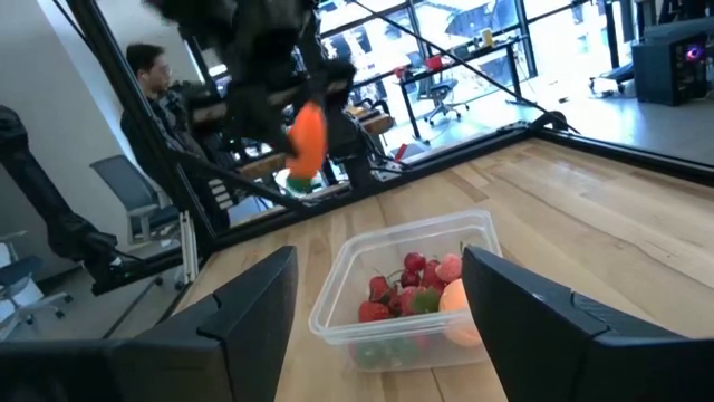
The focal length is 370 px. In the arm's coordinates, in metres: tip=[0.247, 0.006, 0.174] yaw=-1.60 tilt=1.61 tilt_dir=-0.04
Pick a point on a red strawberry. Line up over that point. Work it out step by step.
Red strawberry: pixel (373, 310)
Going straight down, the gripper lands: below the picture
Offset right in the picture ~ -0.047 m
Offset up in the picture ~ 0.202 m
Picture right, in the arm's axes = (cos(yaw), sin(yaw)) = (cos(-1.60), sin(-1.60)) = (-0.029, -1.000)
Picture up, in the arm's axes = (-sin(yaw), cos(yaw)) = (1.000, -0.029)
Move = offset right * picture right + offset up * picture up = -0.047 * (-0.029, -1.000) + 0.202 * (1.000, -0.029) = (0.203, 0.041) m
Goal = tip + move = (0.247, 0.006) + (0.203, 0.041) = (0.450, 0.047) m
Length of the move = sqrt(0.203**2 + 0.041**2) = 0.207 m
Lined up before the move (within 0.02 m)? 0.207 >= 0.02, so no
